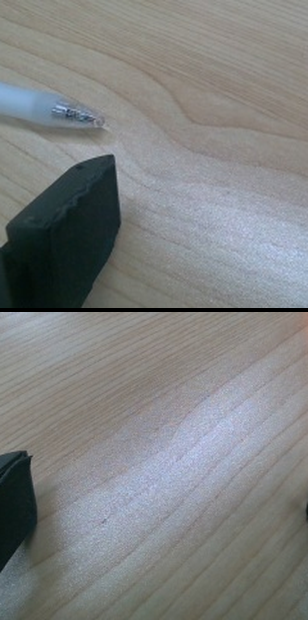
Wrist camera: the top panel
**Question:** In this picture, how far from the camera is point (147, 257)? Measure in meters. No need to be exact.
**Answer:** It's 0.10 m away.

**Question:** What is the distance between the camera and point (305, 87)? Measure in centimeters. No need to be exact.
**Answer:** Close to 12 cm.

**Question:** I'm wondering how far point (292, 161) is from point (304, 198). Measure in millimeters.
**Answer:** Around 13 mm, point to point.

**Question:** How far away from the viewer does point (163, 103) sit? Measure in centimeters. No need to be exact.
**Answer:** The depth is 13 cm.

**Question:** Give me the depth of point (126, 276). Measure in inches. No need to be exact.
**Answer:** It's roughly 4 in from the lens.

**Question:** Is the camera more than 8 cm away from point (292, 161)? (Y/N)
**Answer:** Y.

